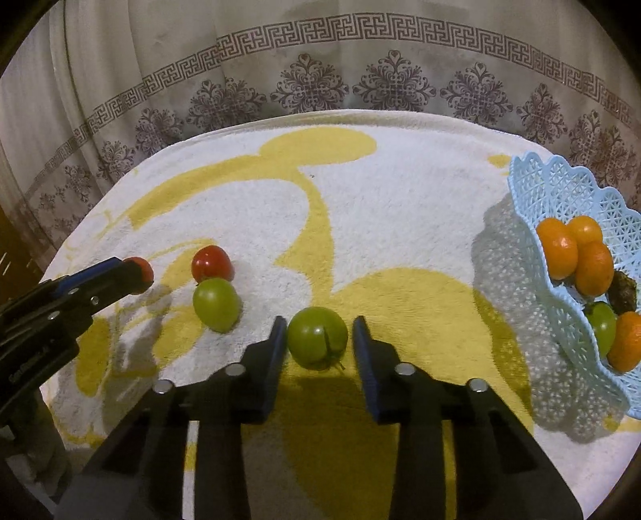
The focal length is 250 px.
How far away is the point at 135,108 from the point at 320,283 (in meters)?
0.600

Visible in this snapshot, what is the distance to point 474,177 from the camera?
189 millimetres

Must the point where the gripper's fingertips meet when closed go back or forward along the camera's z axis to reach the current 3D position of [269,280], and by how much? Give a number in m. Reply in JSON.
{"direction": "forward", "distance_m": 0.030}

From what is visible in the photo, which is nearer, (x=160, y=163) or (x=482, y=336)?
(x=482, y=336)

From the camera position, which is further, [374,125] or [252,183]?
[374,125]

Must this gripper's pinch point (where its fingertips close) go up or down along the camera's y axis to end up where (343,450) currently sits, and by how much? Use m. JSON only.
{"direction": "down", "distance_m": 0.049}

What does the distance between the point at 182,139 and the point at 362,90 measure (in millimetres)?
410

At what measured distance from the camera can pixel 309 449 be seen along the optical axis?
0.295 feet

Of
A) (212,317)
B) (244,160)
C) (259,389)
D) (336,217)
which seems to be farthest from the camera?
(244,160)

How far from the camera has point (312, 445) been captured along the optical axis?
0.091 meters

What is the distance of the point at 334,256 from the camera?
163 mm

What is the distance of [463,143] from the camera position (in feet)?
0.766

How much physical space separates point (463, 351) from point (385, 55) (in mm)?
420

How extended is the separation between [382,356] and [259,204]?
0.171 m

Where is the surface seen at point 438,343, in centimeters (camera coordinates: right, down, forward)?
(6.3, 4.3, 11.2)

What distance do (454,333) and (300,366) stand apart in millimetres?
83

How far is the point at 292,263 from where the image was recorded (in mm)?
165

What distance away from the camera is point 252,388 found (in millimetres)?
72

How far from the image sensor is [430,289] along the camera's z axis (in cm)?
13.4

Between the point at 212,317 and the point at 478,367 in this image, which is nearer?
the point at 478,367

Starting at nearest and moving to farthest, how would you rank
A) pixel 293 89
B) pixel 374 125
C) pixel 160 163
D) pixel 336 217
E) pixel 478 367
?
pixel 478 367
pixel 336 217
pixel 374 125
pixel 160 163
pixel 293 89

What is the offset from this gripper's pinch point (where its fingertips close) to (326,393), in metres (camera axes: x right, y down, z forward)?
(0.003, 0.027, -0.021)

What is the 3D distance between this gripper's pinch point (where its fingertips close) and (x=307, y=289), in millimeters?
30

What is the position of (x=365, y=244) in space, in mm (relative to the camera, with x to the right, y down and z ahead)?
(32, -12, 165)

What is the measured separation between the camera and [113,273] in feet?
0.331

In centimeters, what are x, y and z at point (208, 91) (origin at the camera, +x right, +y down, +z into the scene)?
(-22.1, -34.4, 37.1)

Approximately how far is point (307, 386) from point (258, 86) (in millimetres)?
459
